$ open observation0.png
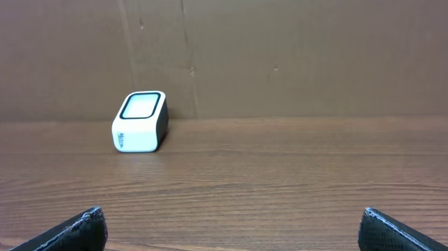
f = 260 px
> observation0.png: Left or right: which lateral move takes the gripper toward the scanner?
left
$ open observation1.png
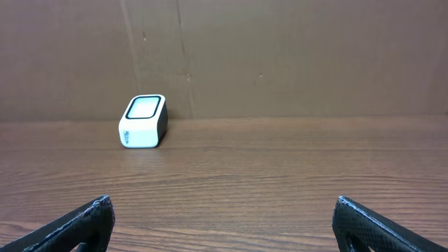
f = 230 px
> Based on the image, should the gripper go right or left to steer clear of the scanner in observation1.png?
right
